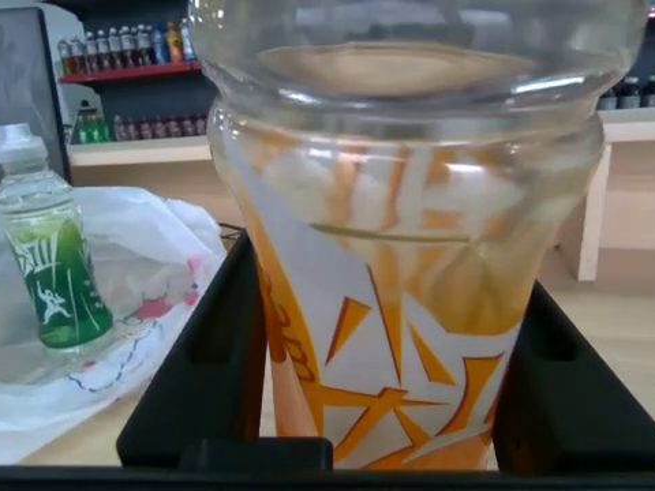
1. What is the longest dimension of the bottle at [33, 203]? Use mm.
Measured along its longest side, the bottle at [33, 203] is about 231 mm.
